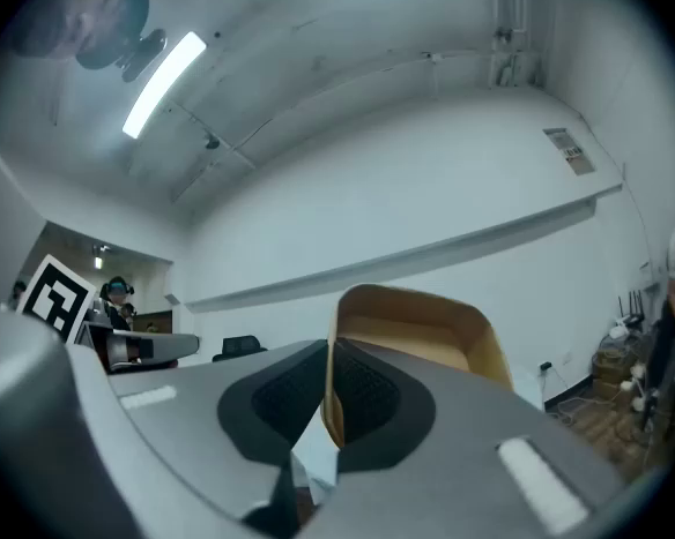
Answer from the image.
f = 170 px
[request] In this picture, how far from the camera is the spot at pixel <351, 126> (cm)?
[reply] ~154.4 cm
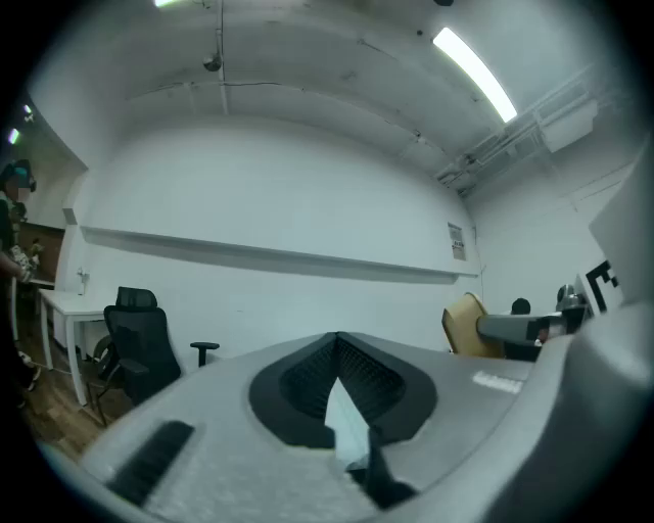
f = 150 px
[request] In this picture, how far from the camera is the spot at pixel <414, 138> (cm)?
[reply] ~147.3 cm
